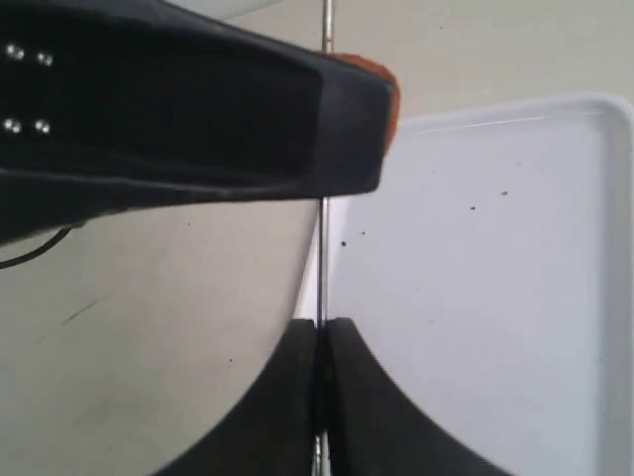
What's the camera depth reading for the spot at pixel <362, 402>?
approx. 80 millimeters
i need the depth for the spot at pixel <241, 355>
approx. 348 millimeters
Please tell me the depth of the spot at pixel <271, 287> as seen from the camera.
approx. 360 millimeters
